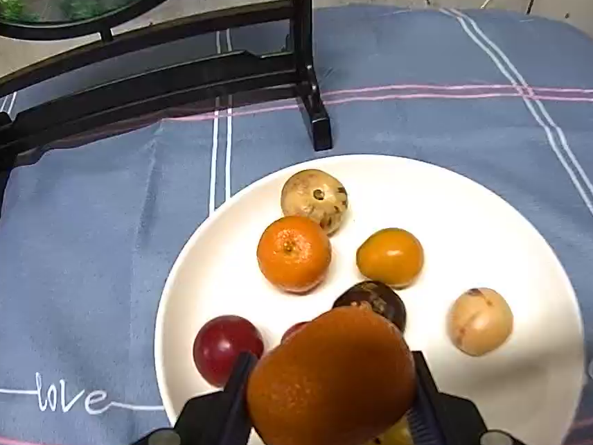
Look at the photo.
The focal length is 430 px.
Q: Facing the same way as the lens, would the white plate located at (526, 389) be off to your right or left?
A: right
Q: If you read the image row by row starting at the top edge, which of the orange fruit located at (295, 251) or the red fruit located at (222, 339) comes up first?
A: the orange fruit
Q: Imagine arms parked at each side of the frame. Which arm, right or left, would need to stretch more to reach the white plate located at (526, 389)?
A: left
